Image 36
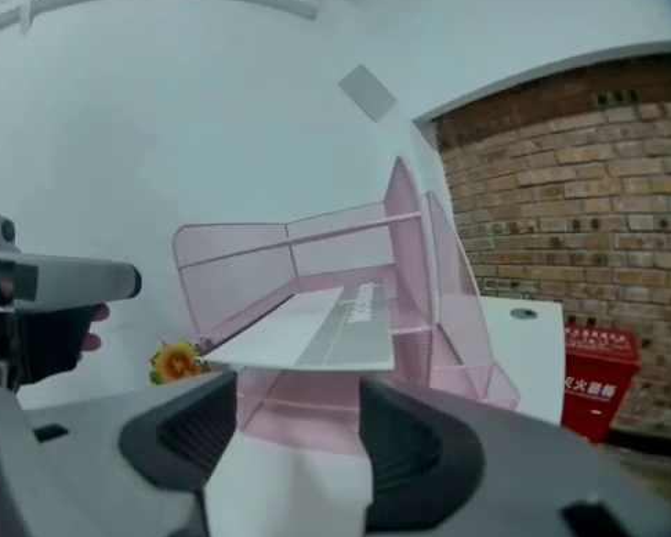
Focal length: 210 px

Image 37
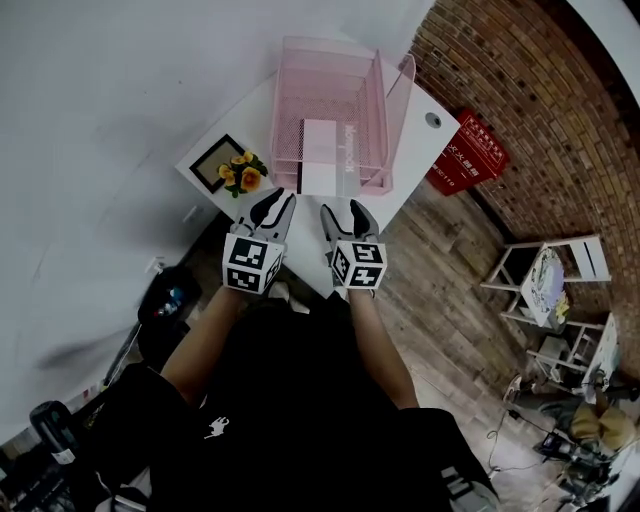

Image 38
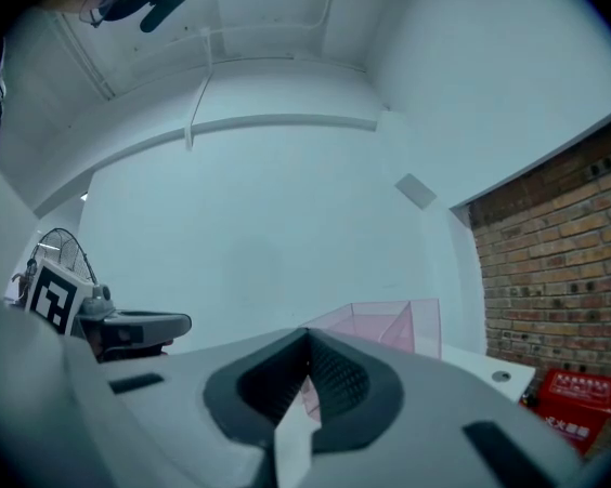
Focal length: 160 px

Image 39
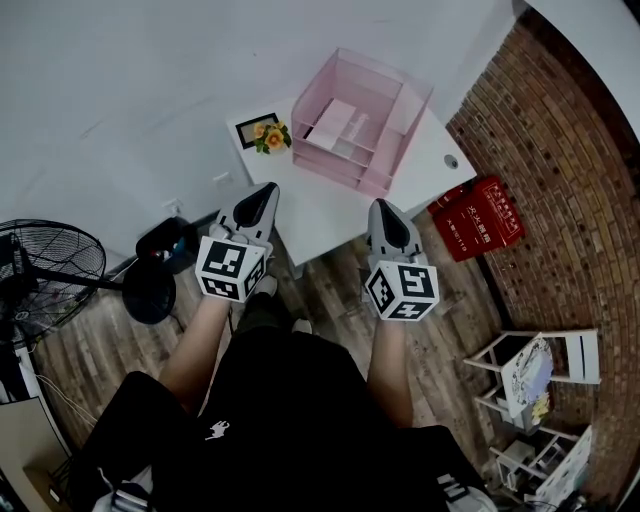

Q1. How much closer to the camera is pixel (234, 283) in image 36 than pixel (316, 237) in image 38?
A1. 0.500 m

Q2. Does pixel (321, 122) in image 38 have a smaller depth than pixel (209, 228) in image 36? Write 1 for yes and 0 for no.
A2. 0

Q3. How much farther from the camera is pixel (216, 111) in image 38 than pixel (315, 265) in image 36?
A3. 0.364 m

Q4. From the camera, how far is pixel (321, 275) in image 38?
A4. 0.720 m

